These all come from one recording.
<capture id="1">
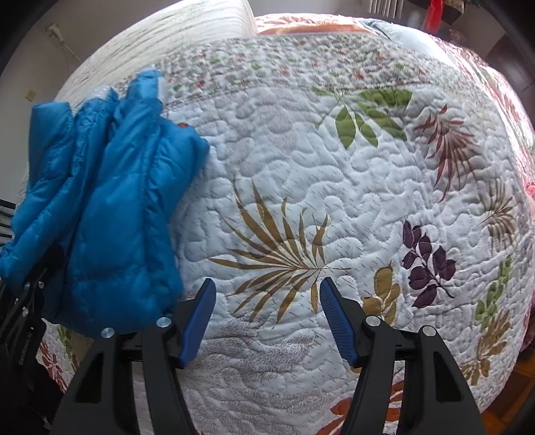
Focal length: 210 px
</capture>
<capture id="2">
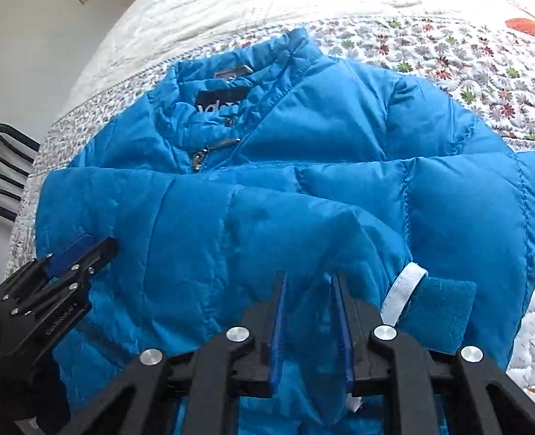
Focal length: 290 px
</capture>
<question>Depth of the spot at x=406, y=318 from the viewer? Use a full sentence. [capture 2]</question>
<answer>The z-distance from the camera to the spot at x=406, y=318 is 11.0 cm.</answer>
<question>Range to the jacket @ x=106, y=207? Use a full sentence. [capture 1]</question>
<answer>The jacket @ x=106, y=207 lies at roughly 10.3 cm from the camera.</answer>
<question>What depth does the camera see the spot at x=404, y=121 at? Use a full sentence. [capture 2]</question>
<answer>Along the camera's viewing axis, the spot at x=404, y=121 is 16.3 cm out.</answer>
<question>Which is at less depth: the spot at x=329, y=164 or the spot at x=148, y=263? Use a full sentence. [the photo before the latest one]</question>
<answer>Looking at the spot at x=329, y=164 and the spot at x=148, y=263, what sits nearer the lens is the spot at x=148, y=263.</answer>
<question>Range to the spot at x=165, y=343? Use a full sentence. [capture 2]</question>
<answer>From where the picture was taken, the spot at x=165, y=343 is about 16.9 cm away.</answer>
